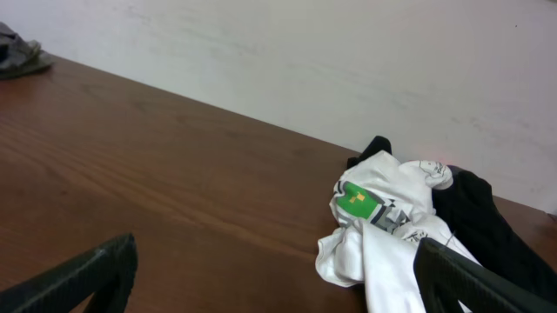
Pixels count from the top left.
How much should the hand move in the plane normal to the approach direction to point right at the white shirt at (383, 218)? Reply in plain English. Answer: Move the gripper 132 millimetres right and 146 millimetres down.
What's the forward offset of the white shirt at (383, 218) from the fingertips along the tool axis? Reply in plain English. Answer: It's 215 millimetres.
